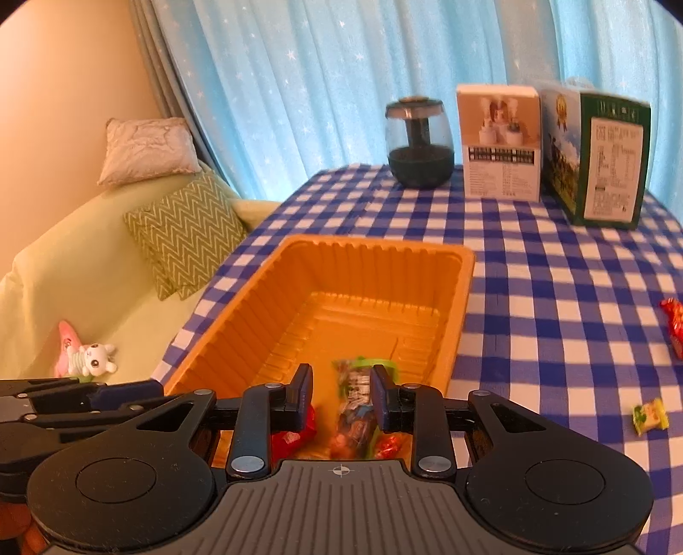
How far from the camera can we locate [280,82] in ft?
2.783

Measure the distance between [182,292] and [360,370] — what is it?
1.014 m

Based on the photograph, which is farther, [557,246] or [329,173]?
[329,173]

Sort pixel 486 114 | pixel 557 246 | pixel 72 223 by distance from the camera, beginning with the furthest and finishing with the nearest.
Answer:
pixel 72 223, pixel 486 114, pixel 557 246

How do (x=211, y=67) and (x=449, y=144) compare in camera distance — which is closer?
(x=449, y=144)

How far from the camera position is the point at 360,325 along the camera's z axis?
13.20 inches

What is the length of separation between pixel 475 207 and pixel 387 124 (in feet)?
0.723

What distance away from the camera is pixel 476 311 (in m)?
0.311

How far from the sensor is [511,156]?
0.420 metres

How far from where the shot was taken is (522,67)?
442 mm

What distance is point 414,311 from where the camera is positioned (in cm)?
33.3

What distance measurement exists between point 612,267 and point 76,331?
1512 millimetres

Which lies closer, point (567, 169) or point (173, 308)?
point (567, 169)

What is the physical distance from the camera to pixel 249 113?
3.439ft

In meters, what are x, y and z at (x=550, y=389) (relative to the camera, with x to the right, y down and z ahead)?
(0.181, 0.081, 0.223)

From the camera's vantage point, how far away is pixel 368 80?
0.733 m

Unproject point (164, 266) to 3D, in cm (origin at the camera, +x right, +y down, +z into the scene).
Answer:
(-65.1, -10.6, 105.4)

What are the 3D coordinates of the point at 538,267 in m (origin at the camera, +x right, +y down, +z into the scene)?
(0.239, -0.034, 0.333)

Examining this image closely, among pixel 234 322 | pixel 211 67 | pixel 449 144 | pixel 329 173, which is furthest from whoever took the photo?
pixel 211 67

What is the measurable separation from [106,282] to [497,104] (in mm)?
1317

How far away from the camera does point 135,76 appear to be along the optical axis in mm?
1038

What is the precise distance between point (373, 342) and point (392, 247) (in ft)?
0.320

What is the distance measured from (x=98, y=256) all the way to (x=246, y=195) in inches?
28.11
